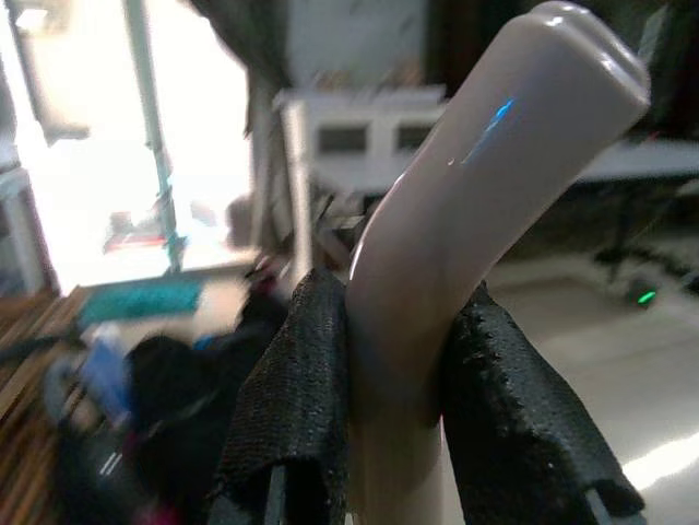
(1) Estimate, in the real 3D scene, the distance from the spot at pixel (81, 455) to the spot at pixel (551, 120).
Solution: 0.936 meters
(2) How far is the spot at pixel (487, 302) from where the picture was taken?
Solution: 0.080 meters
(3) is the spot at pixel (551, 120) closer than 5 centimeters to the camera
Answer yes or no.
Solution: No
